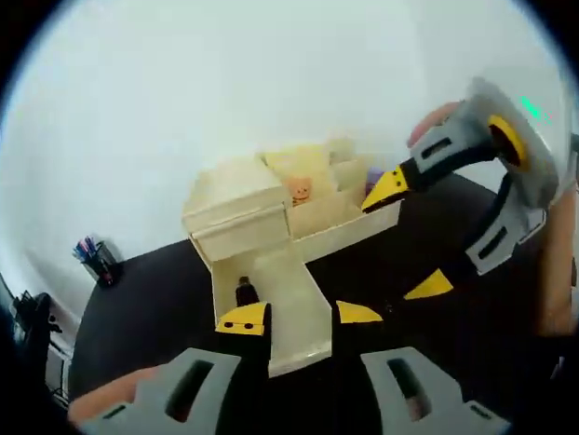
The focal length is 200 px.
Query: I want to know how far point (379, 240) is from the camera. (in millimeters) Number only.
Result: 325
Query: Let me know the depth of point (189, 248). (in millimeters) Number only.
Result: 419
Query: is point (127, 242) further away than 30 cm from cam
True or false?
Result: True.
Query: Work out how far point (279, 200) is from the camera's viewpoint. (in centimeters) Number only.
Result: 25.0
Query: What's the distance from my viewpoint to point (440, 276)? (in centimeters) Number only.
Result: 10.9
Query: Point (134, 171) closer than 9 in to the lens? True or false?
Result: False.
